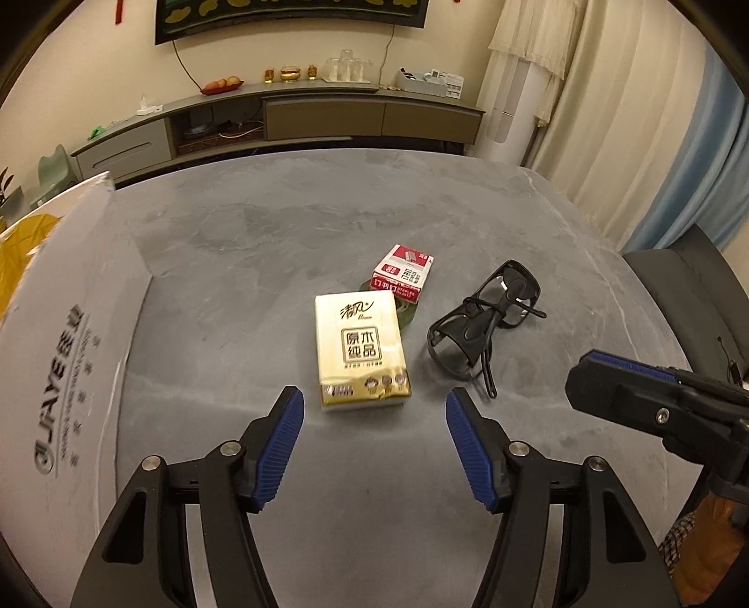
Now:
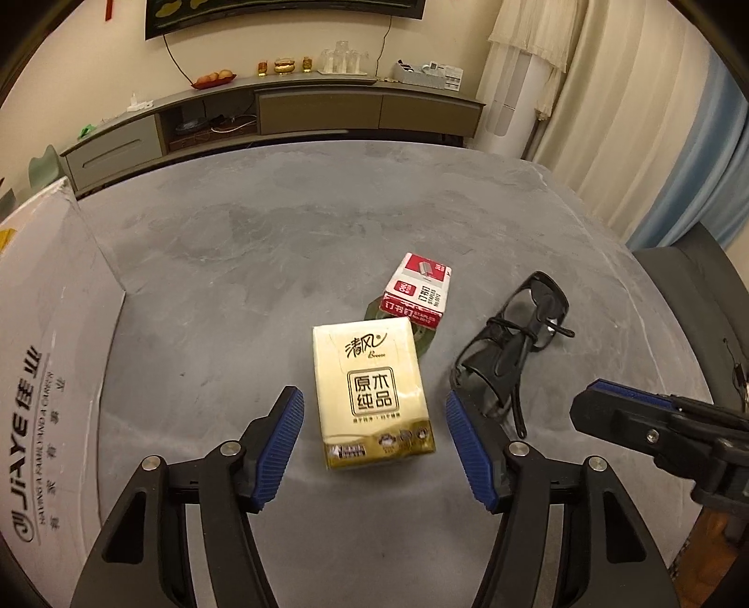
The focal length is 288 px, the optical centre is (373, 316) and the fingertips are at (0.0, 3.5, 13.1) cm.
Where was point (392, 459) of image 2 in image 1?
[376, 400]
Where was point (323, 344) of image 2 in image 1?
[323, 309]
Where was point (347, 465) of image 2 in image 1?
[339, 403]
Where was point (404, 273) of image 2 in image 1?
[391, 259]
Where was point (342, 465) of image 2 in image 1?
[335, 402]
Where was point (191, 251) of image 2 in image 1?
[210, 242]
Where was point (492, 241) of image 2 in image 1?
[476, 237]
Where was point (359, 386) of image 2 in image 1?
[350, 340]
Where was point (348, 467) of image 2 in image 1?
[339, 405]
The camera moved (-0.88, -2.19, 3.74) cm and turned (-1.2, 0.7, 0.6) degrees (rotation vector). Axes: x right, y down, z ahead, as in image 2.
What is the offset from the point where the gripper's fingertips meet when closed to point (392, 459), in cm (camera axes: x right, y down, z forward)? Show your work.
Match in image 1: (376, 400)
Lens distortion: too large to triangulate
Depth by eye ≈ 12.0 cm
Right of the camera ≈ 0.9 cm
Down from the camera ≈ 6.6 cm
Offset = (right, down, depth) - fingertips = (0.9, 6.6, 12.0) - (0.0, 3.5, 13.1) = (0.9, 3.1, -1.1) cm
Between the fingers? no
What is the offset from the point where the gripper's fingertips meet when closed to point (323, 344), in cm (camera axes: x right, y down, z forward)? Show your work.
Match in image 1: (323, 309)
Lens distortion: small
Without the rotation = (323, 309) rotated by (1.2, -0.7, -0.6) degrees = (319, 303)
Parallax in y = 303 - 344 = -41 px
Pixels from centre = 303 - 316 = -13 px
Depth = (focal length × move down - pixels from centre × move ahead) / parallax = (288 × (-2.19) - (-13) × 3.74) / (-41) = (-630.72 - (-48.62)) / (-41) = -582.1 / (-41) = 14.2 cm
Right of the camera = (x - centre x) × depth / focal length = (323 - 373) × 14.2 / 288 = -2.5 cm
Down from the camera = (y - centre y) × depth / focal length = (344 - 316) × 14.2 / 288 = 1.4 cm
Offset = (right, down, depth) - fingertips = (-2.5, 1.4, 14.2) - (0.0, 3.5, 13.1) = (-2.5, -2.1, 1.1) cm
Between the fingers? no
